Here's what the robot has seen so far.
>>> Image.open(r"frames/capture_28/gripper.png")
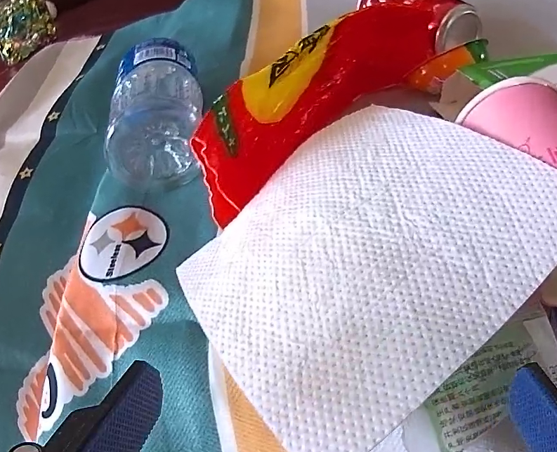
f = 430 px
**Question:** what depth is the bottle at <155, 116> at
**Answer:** The depth is 24.8 cm.

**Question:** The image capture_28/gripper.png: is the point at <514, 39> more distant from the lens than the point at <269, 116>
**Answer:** Yes

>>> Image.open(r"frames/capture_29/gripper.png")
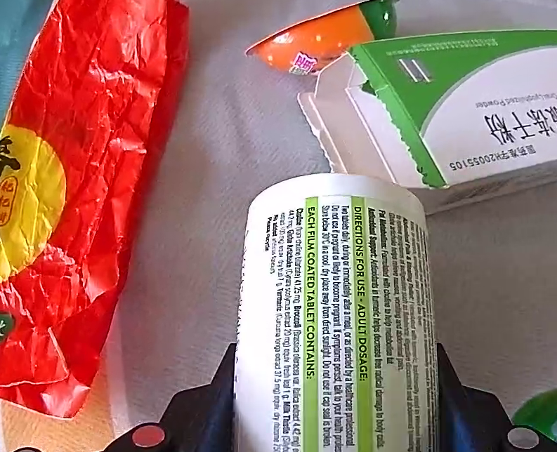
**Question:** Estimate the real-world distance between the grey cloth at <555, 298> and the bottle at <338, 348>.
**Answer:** Around 11.3 cm, point to point.

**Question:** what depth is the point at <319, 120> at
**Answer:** The point at <319, 120> sits about 17.3 cm away.

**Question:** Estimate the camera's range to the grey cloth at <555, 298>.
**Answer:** The camera is 14.2 cm from the grey cloth at <555, 298>.

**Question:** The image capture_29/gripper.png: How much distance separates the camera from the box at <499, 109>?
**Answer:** Roughly 14.2 cm.

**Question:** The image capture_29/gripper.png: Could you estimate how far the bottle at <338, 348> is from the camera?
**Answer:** It's about 8.3 cm away.

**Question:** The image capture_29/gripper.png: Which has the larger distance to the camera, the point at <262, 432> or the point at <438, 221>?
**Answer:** The point at <438, 221> is more distant.

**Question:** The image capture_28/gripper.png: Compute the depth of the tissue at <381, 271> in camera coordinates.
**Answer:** Looks like 13.9 cm.

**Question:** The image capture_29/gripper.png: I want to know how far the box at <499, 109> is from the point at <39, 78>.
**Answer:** Around 20.1 cm.

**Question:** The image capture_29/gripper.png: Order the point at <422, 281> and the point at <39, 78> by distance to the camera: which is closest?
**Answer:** The point at <422, 281>, by the look of it.

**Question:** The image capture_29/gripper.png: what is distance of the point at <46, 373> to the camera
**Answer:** 11.3 cm, roughly.

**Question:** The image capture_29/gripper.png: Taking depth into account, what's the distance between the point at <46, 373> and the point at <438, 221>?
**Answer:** Straight line: 14.7 cm.

